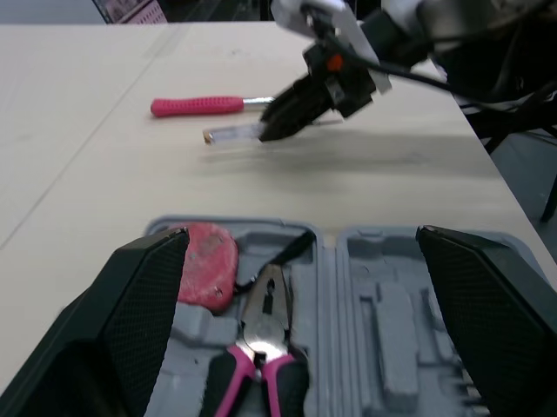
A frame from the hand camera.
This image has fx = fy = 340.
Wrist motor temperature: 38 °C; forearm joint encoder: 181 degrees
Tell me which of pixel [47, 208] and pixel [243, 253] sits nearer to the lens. Pixel [243, 253].
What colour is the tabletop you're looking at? The tabletop is a pale cream colour.
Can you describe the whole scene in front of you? An open grey plastic tool case sits on a pale tabletop, holding a pair of pliers and a rounded, pinkish-red item. Beyond it, another robot arm with a black gripper is over a clear, slim tool, next to something with a pink handle. Two dark gripper fingers show at the left and right edges of the view.
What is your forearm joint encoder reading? My forearm joint encoder reads 181 degrees.
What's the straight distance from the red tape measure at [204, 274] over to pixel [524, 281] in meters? Approximately 0.177 metres.
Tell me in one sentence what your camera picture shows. It shows an open tool case on a table, with a second robot arm reaching over some hand tools behind it.
